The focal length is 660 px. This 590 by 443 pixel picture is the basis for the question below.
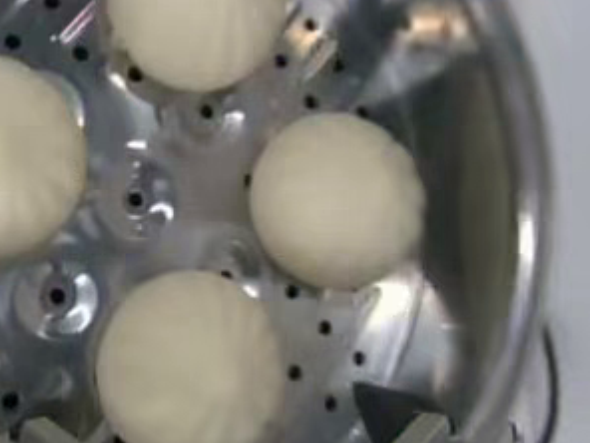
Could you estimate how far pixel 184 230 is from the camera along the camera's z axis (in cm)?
27.1

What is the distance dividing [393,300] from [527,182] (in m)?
0.07

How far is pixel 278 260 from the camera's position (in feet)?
0.90

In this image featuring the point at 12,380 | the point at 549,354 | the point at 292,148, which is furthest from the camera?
the point at 549,354

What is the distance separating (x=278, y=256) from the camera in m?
0.27

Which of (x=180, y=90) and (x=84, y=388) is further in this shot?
(x=180, y=90)

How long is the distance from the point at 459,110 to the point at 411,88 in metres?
0.03

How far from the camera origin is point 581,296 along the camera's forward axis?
542 millimetres

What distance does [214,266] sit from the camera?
273 mm

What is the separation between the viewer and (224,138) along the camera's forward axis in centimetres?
28.2

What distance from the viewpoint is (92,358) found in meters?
0.25

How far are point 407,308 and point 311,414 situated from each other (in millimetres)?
63

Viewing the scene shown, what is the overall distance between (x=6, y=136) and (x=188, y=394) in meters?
0.10

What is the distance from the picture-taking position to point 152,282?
0.24 metres

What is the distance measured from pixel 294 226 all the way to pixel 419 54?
95 millimetres

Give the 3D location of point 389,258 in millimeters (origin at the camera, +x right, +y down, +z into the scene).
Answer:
(36, 15, 265)

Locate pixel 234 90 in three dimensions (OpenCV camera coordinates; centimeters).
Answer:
(-2.7, -5.6, 28.6)

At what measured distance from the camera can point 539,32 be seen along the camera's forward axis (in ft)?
1.81

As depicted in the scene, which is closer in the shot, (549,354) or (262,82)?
(262,82)

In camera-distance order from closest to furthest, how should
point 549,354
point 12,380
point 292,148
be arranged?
point 12,380 < point 292,148 < point 549,354

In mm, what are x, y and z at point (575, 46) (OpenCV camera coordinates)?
(219, -138, 566)

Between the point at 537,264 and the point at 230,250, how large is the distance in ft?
0.39
